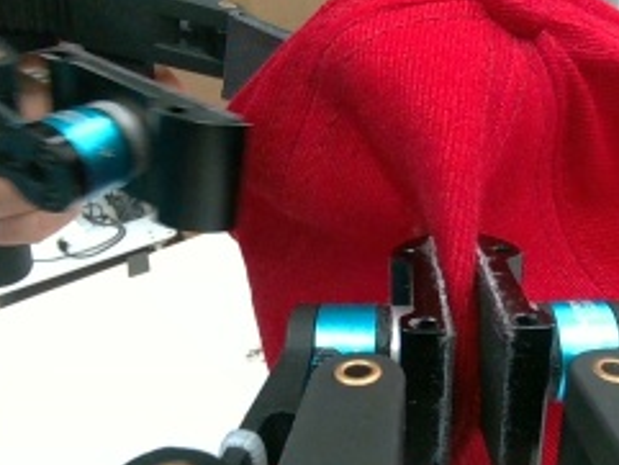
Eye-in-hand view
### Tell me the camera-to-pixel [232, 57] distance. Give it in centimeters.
16.6 cm

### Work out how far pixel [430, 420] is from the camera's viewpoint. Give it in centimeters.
8.8 cm

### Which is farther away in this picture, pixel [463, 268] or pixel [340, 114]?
Pixel [340, 114]

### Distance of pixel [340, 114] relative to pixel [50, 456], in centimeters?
29.3 cm

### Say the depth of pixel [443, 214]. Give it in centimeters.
11.9 cm

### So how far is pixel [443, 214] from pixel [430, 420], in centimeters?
4.8 cm

